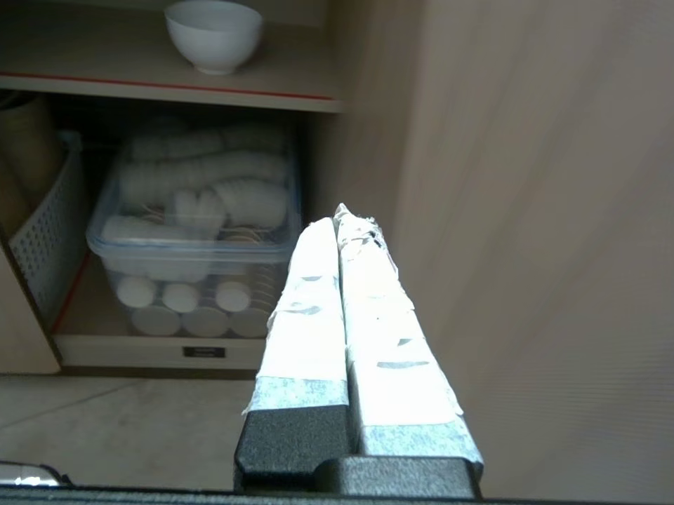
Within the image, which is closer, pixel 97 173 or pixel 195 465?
pixel 195 465

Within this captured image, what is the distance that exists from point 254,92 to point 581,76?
0.426 meters

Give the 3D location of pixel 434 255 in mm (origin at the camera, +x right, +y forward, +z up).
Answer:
(62, 297, -2)

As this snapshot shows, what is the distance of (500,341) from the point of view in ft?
0.759

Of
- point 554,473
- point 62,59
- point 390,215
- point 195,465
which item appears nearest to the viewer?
point 554,473

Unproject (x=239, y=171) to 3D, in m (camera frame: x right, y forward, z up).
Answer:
(-0.171, 0.772, 0.140)

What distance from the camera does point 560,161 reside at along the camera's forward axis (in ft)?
0.621

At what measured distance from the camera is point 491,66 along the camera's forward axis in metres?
0.232

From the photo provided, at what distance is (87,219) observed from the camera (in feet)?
2.876

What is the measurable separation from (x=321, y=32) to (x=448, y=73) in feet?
1.709

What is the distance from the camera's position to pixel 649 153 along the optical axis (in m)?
0.152

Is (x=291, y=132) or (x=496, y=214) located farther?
(x=291, y=132)

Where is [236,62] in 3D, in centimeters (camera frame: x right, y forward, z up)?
(-12.3, 54.6, 23.3)

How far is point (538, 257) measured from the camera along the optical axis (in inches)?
8.01

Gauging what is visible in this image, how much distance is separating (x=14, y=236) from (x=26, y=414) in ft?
1.023

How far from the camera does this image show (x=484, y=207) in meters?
0.243

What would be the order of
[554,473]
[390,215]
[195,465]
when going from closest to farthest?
[554,473], [390,215], [195,465]

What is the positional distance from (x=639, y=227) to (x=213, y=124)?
830 millimetres

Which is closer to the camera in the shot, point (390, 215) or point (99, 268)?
point (390, 215)

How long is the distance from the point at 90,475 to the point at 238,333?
0.305 meters

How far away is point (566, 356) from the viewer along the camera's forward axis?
0.622 ft

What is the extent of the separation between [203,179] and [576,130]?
0.654m
